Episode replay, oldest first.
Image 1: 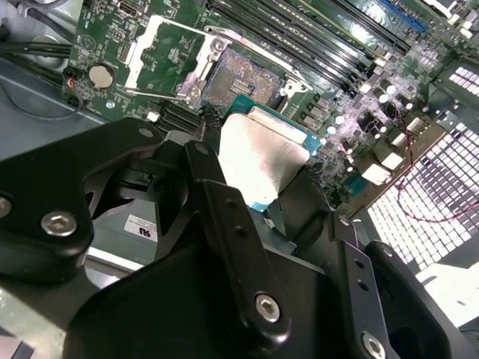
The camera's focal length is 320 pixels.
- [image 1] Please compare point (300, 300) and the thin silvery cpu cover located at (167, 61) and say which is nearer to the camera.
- point (300, 300)
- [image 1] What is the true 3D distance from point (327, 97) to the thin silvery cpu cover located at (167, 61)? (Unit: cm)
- 14.6 cm
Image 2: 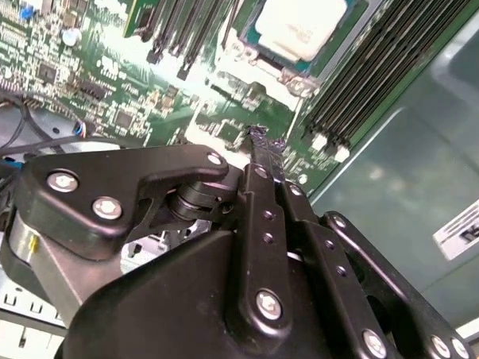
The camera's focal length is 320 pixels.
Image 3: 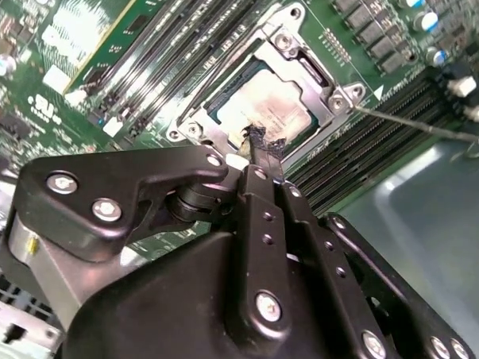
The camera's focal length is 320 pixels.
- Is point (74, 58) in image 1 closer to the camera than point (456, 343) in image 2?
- no
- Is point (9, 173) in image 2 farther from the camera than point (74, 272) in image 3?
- yes
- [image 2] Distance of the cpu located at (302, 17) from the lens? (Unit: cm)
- 18.3 cm
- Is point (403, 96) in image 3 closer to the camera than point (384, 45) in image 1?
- yes
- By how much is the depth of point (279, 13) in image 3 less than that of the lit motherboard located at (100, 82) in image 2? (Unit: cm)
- 6.1 cm
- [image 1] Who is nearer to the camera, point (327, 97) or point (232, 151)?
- point (232, 151)
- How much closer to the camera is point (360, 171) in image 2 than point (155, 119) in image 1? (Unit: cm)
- 5.2 cm
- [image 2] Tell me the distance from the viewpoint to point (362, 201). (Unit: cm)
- 21.4 cm
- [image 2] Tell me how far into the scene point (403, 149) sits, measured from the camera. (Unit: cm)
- 19.9 cm
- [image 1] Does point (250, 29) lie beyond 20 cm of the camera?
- yes
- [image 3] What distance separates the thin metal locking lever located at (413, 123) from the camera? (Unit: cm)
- 18.6 cm
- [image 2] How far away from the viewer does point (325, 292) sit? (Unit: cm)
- 7.8 cm
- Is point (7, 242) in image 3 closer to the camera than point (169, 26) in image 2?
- yes
